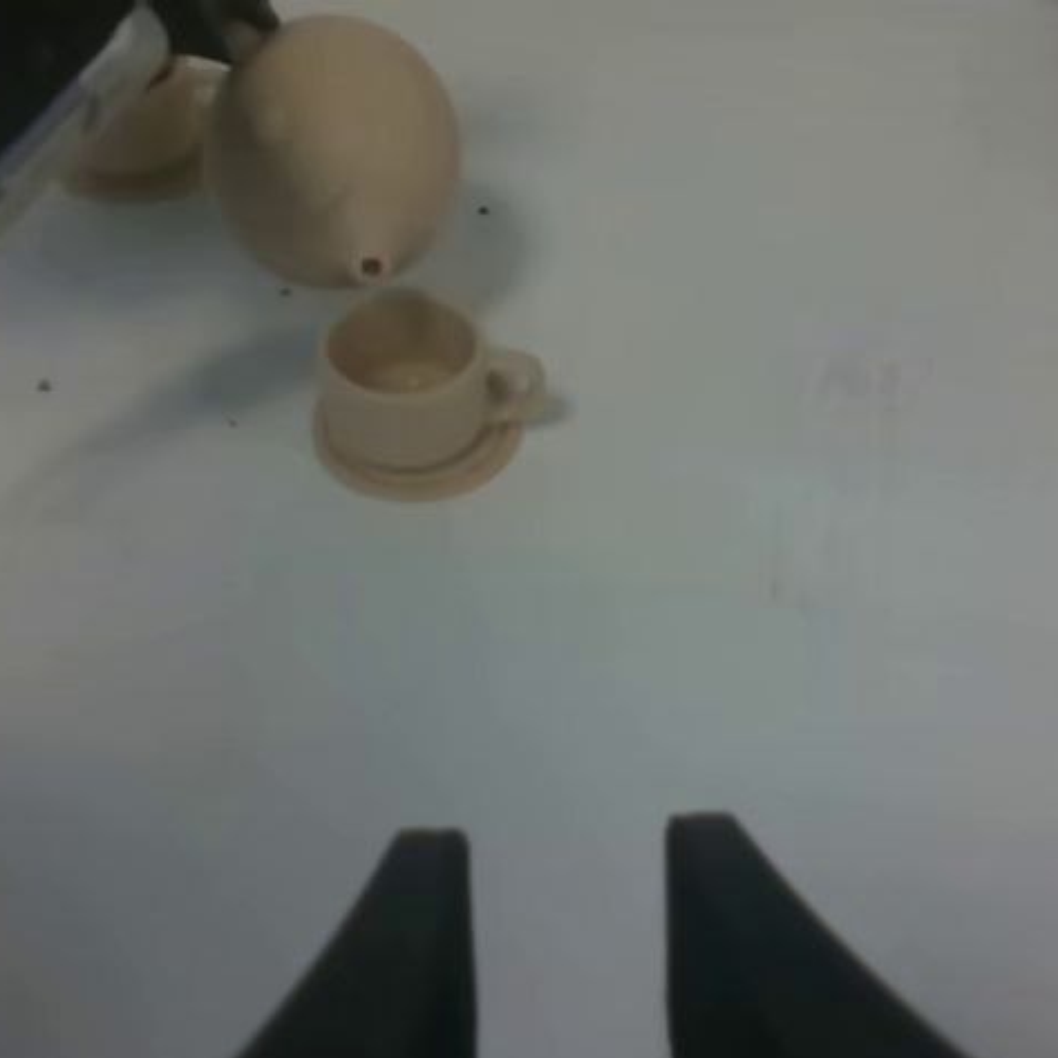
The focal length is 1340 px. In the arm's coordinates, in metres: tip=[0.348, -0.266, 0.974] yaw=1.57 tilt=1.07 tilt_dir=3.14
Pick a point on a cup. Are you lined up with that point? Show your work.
Cup: at (405, 370)
Where the gripper would land if lowered straight down: below the picture
Error right in the picture ≈ -0.039 m
Error up in the picture ≈ 0.296 m
Picture right, in the arm's axes = (cos(yaw), sin(yaw)) = (cos(1.57), sin(1.57)) = (0.001, 1.000)
Picture up, in the arm's axes = (-sin(yaw), cos(yaw)) = (-1.000, 0.001)
Move = error right × picture right + error up × picture up = -0.039 × (0.001, 1.000) + 0.296 × (-1.000, 0.001) = (-0.296, -0.039) m
Goal = tip + move = (0.348, -0.266) + (-0.296, -0.039) = (0.052, -0.305) m
Distance to move = √((-0.296)² + (-0.039)²) = 0.299 m
Lined up (within 0.02 m)? 0.299 ≥ 0.02, so no
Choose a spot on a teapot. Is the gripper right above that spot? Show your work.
Teapot: at (341, 148)
Where the gripper would land if lowered straight down: below the picture
Error right in the picture ≈ -0.052 m
Error up in the picture ≈ 0.297 m
Picture right, in the arm's axes = (cos(yaw), sin(yaw)) = (cos(1.57), sin(1.57)) = (0.001, 1.000)
Picture up, in the arm's axes = (-sin(yaw), cos(yaw)) = (-1.000, 0.001)
Move = error right × picture right + error up × picture up = -0.052 × (0.001, 1.000) + 0.297 × (-1.000, 0.001) = (-0.297, -0.052) m
Goal = tip + move = (0.348, -0.266) + (-0.297, -0.052) = (0.051, -0.318) m
Distance to move = √((-0.297)² + (-0.052)²) = 0.302 m
Lined up (within 0.02 m)? 0.302 ≥ 0.02, so no
